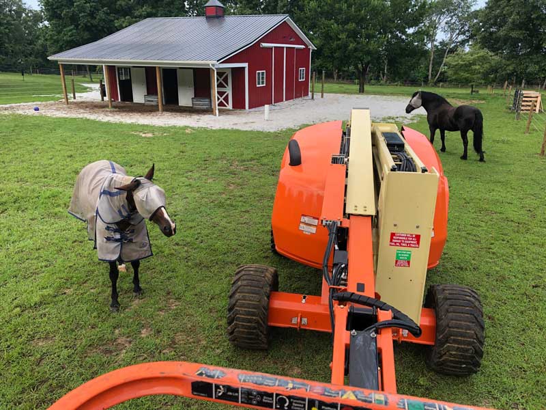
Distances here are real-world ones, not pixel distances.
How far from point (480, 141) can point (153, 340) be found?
1060 centimetres

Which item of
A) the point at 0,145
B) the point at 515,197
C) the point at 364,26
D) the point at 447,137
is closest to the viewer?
the point at 515,197

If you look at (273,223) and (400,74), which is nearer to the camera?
(273,223)

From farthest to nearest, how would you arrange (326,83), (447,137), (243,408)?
(326,83) > (447,137) > (243,408)

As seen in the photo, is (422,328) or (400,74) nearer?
(422,328)

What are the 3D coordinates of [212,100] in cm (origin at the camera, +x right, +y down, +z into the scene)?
(-296, -514, 1972)

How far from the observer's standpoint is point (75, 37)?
4369cm

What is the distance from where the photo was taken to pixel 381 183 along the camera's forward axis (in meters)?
3.06

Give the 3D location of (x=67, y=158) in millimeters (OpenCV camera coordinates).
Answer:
(-5399, -1231, 10586)

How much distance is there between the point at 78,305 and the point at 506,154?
12283mm

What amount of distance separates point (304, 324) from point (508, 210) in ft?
19.4

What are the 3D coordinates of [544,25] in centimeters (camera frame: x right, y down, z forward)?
(1953, -1290, 2895)

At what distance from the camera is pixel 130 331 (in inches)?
163

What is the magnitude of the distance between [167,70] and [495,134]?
17113 mm

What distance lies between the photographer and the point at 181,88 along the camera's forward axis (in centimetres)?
2259

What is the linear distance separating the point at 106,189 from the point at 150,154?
24.2 feet

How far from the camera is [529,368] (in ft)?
12.1

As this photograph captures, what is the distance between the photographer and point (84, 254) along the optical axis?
5.70 meters

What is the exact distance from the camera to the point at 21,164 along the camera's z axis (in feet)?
32.7

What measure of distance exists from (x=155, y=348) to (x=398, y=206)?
2731mm

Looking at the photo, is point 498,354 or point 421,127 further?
point 421,127

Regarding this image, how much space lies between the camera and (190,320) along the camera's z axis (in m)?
4.34

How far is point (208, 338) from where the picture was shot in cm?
405
